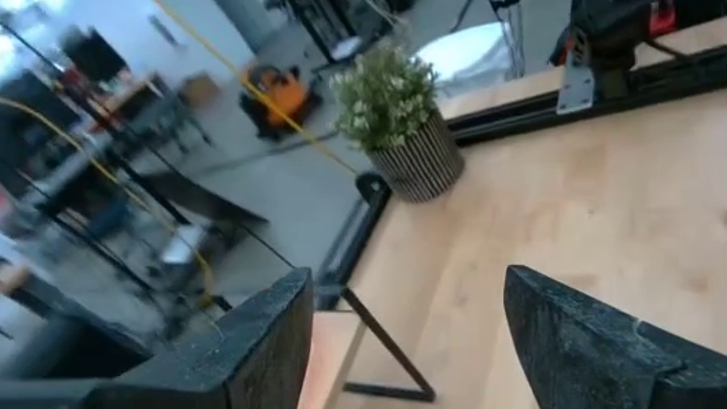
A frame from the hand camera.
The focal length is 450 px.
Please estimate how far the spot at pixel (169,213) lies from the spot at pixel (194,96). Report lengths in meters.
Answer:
They're about 2.6 meters apart.
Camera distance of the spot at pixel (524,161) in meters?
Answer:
It's 0.7 meters away.
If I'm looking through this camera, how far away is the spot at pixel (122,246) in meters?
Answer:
It's 3.4 meters away.
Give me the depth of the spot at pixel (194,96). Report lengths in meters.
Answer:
The depth is 5.6 meters.
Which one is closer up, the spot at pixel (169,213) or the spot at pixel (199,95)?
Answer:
Pretty sure it's the spot at pixel (169,213).
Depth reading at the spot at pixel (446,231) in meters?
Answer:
It's roughly 0.6 meters from the lens.
